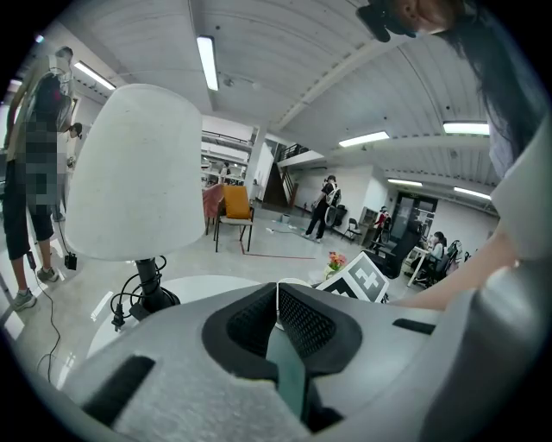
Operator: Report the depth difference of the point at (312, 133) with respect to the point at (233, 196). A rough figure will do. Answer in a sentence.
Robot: The gap is 1.5 m.
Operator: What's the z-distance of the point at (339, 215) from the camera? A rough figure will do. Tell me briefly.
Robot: Looks like 4.5 m.
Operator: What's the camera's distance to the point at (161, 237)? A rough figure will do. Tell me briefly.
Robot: Around 0.1 m.
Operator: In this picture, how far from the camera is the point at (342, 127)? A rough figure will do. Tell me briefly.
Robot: About 2.5 m from the camera.
